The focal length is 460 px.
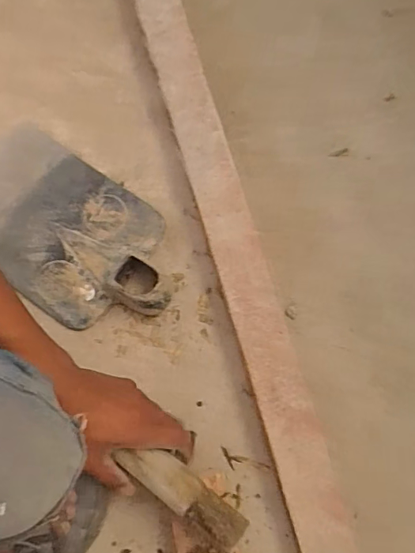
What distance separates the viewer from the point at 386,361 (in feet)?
1.672

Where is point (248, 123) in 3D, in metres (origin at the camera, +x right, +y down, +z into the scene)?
(0.054, -0.193, 0.610)

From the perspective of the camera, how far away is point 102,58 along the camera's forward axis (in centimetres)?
62.7

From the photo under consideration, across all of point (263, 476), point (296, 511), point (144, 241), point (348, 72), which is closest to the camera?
point (296, 511)

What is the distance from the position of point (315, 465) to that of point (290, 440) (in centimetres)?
3.6

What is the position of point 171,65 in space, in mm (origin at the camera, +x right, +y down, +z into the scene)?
(-42, -250, 581)

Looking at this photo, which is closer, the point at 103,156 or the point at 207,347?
the point at 207,347

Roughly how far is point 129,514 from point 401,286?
0.397 metres

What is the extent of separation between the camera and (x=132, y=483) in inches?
16.74

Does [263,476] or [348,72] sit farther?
[348,72]

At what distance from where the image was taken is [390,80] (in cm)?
62.3

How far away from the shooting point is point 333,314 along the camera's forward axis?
53.1 cm

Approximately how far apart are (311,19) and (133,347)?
0.510m

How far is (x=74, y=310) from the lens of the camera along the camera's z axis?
52.5cm

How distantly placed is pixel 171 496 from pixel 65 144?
0.431 meters

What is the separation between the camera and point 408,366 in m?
0.507

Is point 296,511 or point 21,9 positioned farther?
point 21,9

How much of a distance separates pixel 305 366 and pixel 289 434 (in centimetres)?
9.0

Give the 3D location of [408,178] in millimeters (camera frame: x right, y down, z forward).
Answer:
(251, -118, 577)

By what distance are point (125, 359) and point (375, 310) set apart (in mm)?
294

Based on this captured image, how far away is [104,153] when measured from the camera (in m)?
0.590

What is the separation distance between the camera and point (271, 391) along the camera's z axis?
0.462 m

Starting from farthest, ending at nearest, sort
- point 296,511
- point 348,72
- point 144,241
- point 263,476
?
point 348,72 > point 144,241 > point 263,476 > point 296,511
